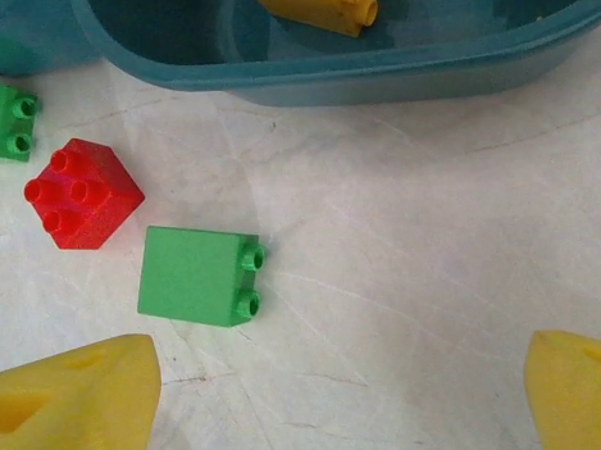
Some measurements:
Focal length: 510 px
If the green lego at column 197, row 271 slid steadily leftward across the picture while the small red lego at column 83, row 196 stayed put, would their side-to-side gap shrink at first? Yes.
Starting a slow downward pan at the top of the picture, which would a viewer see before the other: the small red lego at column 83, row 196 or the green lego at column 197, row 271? The small red lego.
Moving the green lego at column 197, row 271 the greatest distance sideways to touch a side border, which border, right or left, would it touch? Right.
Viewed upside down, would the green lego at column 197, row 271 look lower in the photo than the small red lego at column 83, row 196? No.
